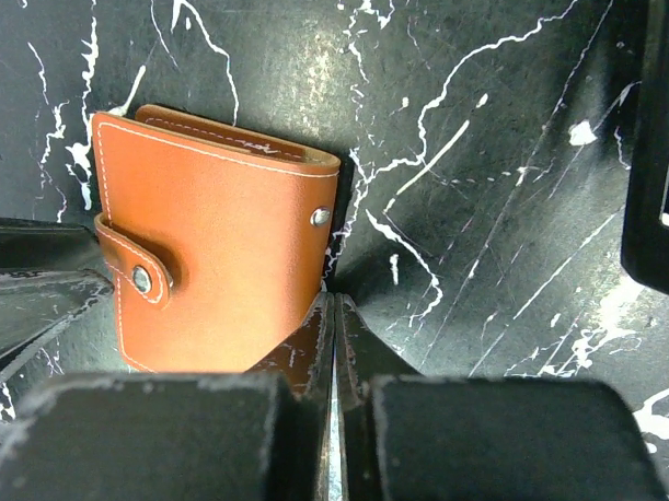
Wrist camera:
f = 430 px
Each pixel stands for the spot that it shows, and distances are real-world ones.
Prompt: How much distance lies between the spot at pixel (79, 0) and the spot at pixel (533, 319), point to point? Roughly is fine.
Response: 173 mm

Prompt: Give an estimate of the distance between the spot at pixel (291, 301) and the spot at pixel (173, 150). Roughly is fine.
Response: 58 mm

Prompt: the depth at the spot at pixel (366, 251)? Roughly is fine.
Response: 141 mm

